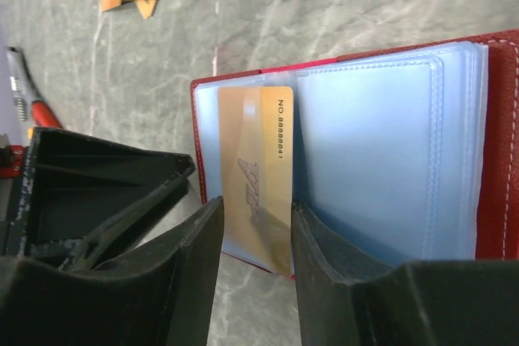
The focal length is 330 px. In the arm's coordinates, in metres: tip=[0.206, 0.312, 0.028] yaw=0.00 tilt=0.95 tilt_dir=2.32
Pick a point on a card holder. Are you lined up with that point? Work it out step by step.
Card holder: pixel (518, 137)
Spot straight below the gripper: (256, 205)
Error right in the picture ≈ 0.090 m
Error up in the picture ≈ 0.039 m
Picture right, in the arm's axes = (cos(yaw), sin(yaw)) = (cos(0.00), sin(0.00)) = (1.000, 0.000)
Picture up, in the arm's axes = (-sin(yaw), cos(yaw)) = (0.000, 1.000)
Move = error right * picture right + error up * picture up = 0.090 * (1.000, 0.000) + 0.039 * (0.000, 1.000) = (0.090, 0.039) m
Target = tip + move = (0.206, 0.312) + (0.090, 0.039) = (0.296, 0.351) m
Length of the move = sqrt(0.090^2 + 0.039^2) = 0.098 m
Lined up (within 0.02 m)? 0.098 >= 0.02, so no
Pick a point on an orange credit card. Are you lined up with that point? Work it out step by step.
Orange credit card: pixel (256, 167)
Spot straight below the gripper: (256, 205)
Error right in the picture ≈ 0.004 m
Error up in the picture ≈ 0.019 m
Picture right, in the arm's axes = (cos(yaw), sin(yaw)) = (cos(0.00), sin(0.00)) = (1.000, 0.000)
Picture up, in the arm's axes = (-sin(yaw), cos(yaw)) = (0.000, 1.000)
Move = error right * picture right + error up * picture up = 0.004 * (1.000, 0.000) + 0.019 * (0.000, 1.000) = (0.004, 0.019) m
Target = tip + move = (0.206, 0.312) + (0.004, 0.019) = (0.210, 0.331) m
Length of the move = sqrt(0.004^2 + 0.019^2) = 0.019 m
Lined up (within 0.02 m)? 0.019 < 0.02, so yes
